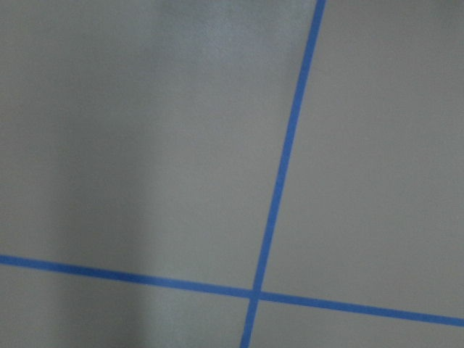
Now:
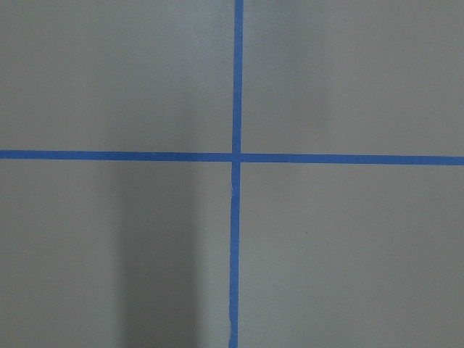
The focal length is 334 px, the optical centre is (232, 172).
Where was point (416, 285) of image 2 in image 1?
out of view
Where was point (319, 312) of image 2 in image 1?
out of view
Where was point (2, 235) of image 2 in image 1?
out of view
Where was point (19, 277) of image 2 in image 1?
out of view
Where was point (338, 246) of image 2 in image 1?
out of view
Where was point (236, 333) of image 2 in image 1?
out of view
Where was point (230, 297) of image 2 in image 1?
out of view
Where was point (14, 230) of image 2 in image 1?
out of view
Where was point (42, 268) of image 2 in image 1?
out of view
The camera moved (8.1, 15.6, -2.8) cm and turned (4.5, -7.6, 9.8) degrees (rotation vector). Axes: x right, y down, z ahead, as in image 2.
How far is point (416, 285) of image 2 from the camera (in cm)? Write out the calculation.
Match in image 1: out of view, so can't triangulate
Estimated depth ≈ 38.0 cm
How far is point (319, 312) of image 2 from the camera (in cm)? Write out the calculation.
Match in image 1: out of view, so can't triangulate
Estimated depth ≈ 38.0 cm
